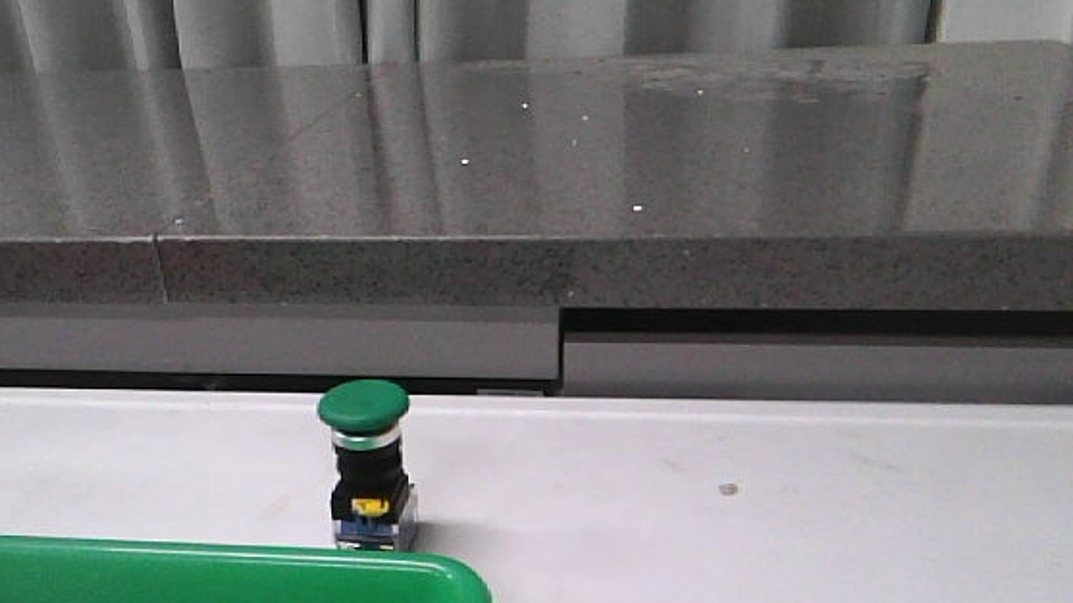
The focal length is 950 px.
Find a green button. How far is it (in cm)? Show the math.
Pixel: (361, 407)
Edge pixels: (318, 407), (407, 407)
Apparent size = 407 − 318 = 89 px
Real size ≈ 3.6 cm
Distance from the camera = focal length × real size ÷ apparent size = 950 × 3.6 ÷ 89 = 38.4 cm
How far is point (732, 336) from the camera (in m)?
0.52
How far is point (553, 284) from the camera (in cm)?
50.5
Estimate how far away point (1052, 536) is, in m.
0.41
